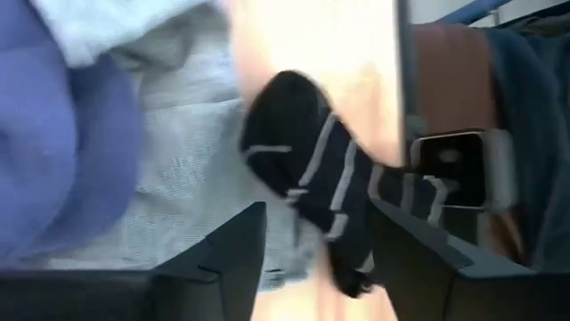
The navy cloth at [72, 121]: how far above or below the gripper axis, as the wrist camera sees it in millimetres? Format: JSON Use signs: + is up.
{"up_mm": 40}
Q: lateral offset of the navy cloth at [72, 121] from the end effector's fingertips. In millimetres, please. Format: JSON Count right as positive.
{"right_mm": -65}
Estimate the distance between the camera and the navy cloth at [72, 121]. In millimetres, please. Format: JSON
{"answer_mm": 73}
